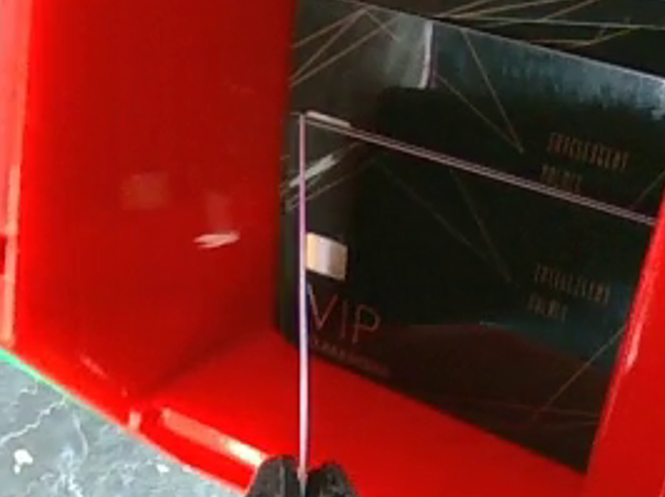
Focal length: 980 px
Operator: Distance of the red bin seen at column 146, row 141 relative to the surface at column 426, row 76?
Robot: 54 mm
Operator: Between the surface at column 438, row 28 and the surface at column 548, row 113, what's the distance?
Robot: 26 mm
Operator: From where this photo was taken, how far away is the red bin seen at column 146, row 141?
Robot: 173 mm
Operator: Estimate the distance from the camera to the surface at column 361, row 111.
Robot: 198 mm
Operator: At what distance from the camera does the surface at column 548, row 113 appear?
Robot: 177 mm
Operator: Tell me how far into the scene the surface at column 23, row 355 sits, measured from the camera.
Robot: 172 mm
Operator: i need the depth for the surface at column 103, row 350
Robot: 179 mm
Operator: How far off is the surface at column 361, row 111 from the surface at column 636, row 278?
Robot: 63 mm
